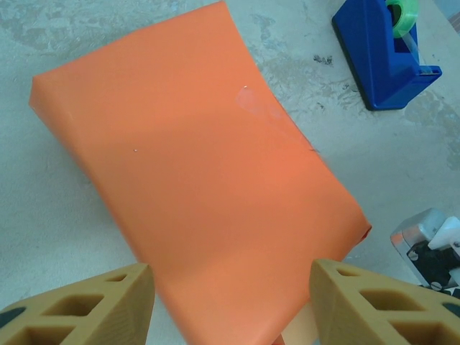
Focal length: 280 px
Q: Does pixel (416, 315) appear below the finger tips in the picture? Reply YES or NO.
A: YES.
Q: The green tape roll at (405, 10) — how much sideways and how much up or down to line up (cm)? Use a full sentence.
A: You point straight at the green tape roll at (405, 10) after moving 20 centimetres to the right and 10 centimetres up.
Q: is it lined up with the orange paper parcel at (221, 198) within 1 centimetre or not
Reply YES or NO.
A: NO
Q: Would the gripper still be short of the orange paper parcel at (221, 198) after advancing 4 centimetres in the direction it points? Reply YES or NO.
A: YES
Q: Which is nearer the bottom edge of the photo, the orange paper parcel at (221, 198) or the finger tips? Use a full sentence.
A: The finger tips are nearer the bottom of the photo than the orange paper parcel at (221, 198).
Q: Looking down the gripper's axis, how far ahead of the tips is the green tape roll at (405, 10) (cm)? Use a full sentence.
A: The along-axis distance from the fingertips to the green tape roll at (405, 10) works out to 30 centimetres.
